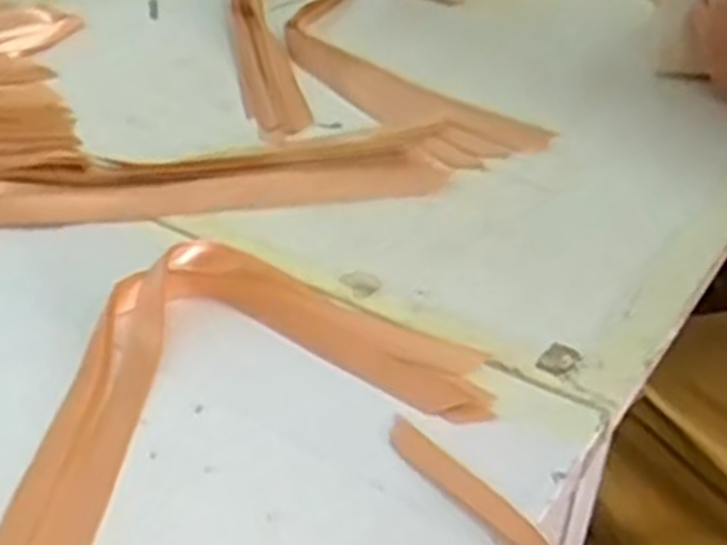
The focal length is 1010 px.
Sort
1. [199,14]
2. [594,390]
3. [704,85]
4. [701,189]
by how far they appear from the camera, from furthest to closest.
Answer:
[199,14], [704,85], [701,189], [594,390]

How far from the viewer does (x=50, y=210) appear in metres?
0.70

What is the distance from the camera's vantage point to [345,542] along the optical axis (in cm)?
50.8

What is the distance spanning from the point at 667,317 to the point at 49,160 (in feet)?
1.50

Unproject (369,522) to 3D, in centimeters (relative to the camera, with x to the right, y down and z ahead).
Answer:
(0.3, 13.0, 51.5)

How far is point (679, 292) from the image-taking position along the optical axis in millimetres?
645

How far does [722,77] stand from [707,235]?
171mm

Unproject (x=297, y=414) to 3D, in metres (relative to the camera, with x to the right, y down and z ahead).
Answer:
(-0.037, 0.080, 0.566)

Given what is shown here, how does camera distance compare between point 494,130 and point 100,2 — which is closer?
point 494,130

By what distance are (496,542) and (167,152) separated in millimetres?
430

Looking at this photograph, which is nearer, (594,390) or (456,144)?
(594,390)

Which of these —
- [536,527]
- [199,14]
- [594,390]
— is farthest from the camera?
[199,14]

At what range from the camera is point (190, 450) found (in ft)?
1.80

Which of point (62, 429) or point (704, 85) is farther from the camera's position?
point (704, 85)

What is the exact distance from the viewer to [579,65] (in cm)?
83.1

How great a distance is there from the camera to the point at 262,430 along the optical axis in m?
0.56

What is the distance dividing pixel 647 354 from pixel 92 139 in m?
0.45

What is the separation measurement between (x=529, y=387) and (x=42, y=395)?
29.5 centimetres

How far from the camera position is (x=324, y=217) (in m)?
0.72

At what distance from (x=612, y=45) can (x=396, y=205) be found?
0.25 metres

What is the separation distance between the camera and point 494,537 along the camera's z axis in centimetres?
50.1

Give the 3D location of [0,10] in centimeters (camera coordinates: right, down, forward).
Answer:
(-32.2, -23.1, 91.6)

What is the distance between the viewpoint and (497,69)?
2.786 ft
